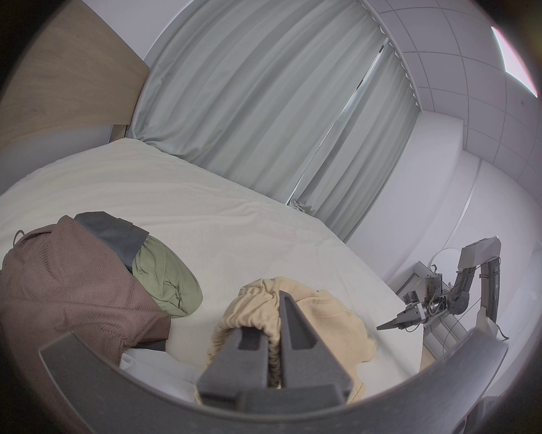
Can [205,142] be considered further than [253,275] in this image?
Yes

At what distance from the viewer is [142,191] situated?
0.354 m

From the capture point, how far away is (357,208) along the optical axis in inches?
73.11

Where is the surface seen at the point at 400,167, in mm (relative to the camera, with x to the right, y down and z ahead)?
(1935, -748, 1662)

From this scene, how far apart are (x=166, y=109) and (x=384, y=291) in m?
1.841

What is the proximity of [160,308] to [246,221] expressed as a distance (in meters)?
0.450

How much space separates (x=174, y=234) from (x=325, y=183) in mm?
1433

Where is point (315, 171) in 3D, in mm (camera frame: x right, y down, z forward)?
(431, -447, 1347)

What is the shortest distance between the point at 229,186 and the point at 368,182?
1.711 m

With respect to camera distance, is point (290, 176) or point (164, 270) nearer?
point (164, 270)

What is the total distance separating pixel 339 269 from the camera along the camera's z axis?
0.682 meters

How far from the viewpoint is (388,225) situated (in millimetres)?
1717

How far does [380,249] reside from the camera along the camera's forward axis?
5.738ft

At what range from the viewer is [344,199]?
5.595 ft

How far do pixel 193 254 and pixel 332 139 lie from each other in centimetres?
143.3

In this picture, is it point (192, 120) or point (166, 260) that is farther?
point (192, 120)

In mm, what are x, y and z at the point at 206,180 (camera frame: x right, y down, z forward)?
(-369, -213, 790)

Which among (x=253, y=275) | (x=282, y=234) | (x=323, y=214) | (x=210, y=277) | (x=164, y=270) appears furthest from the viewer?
(x=323, y=214)

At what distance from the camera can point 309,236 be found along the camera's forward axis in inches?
34.79

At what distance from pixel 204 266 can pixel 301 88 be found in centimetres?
131.3

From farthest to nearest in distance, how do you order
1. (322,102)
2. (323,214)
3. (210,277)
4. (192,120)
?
(323,214), (322,102), (192,120), (210,277)

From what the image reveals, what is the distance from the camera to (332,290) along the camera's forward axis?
465 millimetres

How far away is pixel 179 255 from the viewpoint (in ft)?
0.906
